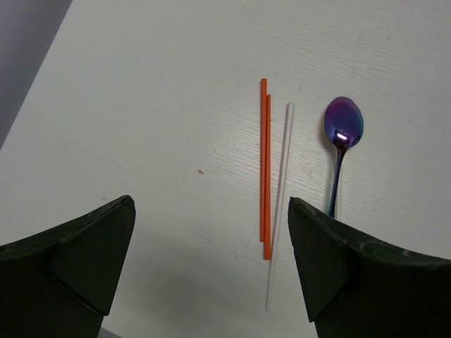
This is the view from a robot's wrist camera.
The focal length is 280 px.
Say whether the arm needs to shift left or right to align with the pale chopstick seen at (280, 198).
right
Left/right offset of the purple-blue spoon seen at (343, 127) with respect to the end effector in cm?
right 13.6
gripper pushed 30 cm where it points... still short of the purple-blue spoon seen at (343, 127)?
no
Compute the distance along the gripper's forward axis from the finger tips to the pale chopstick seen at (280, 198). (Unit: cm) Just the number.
9.3
